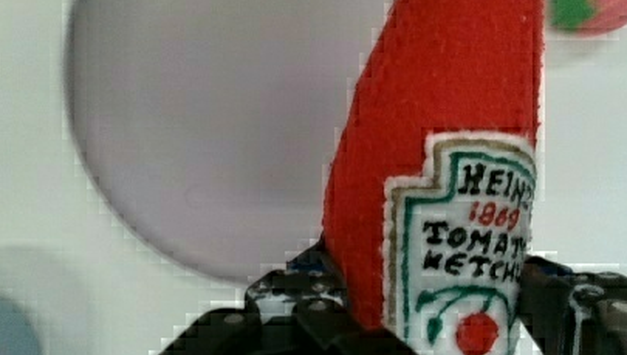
Operator: Which is farther away in this picture, the surface at 96,329 or the surface at 299,303?
Robot: The surface at 96,329
Operator: Estimate depth: the surface at 42,202. (Unit: inches)
Robot: About 12 inches
Operator: More than 8.2 inches between the camera and the surface at 601,205? Reply YES or NO.
Robot: YES
Operator: From where this photo was taken, how far away is the surface at 68,306? (Unit: inches)
Robot: About 12 inches
Operator: I'd like the distance from the camera to the surface at 54,324. (Unit: inches)
Robot: About 12 inches
Operator: distance from camera to the surface at 590,189? (Unit: inches)
Robot: About 10 inches
Operator: Using depth, how far is the surface at 590,189 from the surface at 299,303? (Unit: inches)
Robot: About 9 inches
